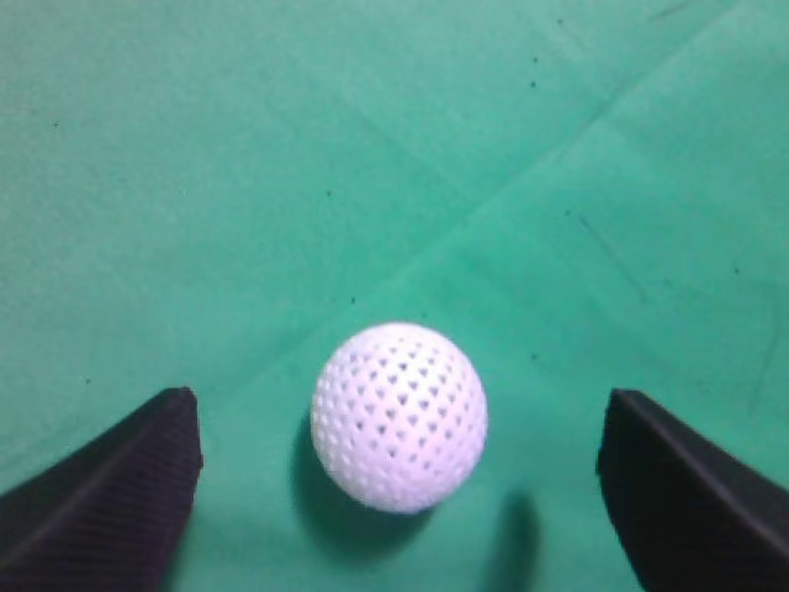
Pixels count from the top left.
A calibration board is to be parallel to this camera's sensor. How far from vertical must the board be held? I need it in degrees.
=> 84°.
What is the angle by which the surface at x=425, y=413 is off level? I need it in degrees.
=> 4°.
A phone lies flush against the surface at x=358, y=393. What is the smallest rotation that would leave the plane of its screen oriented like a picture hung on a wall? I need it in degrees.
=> 71°.
